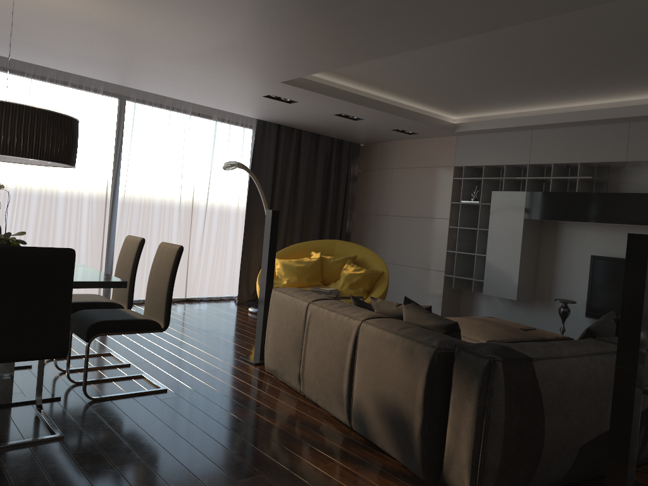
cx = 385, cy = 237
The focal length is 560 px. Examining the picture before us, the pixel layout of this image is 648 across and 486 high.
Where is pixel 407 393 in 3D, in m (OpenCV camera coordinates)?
(0.11, 0.77, 2.73)

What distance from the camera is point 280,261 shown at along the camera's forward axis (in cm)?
649

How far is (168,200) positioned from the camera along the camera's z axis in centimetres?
708

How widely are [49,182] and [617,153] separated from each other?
6.06 metres

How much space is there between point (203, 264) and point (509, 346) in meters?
5.78

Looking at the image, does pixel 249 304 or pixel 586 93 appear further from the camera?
pixel 249 304

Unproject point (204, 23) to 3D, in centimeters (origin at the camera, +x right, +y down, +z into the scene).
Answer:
(-125, -148, 385)

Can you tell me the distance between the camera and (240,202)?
791cm

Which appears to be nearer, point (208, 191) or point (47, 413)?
point (47, 413)

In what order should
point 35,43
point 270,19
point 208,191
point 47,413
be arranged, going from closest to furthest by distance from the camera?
point 47,413, point 270,19, point 35,43, point 208,191

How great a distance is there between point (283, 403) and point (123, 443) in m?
1.06

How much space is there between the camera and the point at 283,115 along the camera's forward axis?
6983 mm

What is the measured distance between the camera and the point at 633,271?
7.79 feet

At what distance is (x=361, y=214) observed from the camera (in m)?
8.85

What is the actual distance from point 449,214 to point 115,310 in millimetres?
4549

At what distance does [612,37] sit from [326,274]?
3930 mm

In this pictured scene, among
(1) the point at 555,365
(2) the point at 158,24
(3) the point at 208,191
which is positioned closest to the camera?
(1) the point at 555,365

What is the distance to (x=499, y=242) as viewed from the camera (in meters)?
6.75

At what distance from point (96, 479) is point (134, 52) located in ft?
11.8

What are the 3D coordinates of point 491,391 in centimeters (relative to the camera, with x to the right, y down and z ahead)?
(46, 67, 241)

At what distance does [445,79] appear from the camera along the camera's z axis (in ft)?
17.7

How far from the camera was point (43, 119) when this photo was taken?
3.24 meters

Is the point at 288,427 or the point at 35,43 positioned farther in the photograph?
the point at 35,43
